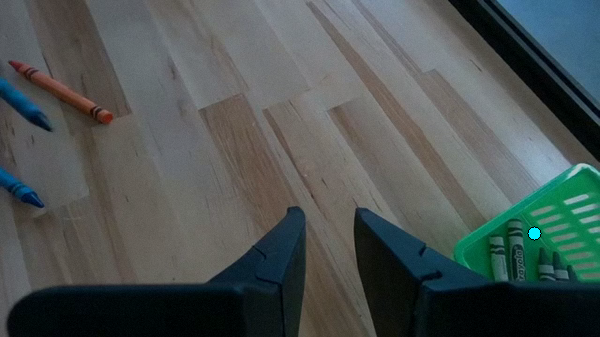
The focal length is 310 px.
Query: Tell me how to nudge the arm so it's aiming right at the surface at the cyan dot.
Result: Move 15.6 centimeters to the right and 6.6 centimeters down to align with the surface at the cyan dot.
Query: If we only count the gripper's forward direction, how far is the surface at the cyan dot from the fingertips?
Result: About 9.4 centimeters along the axis.
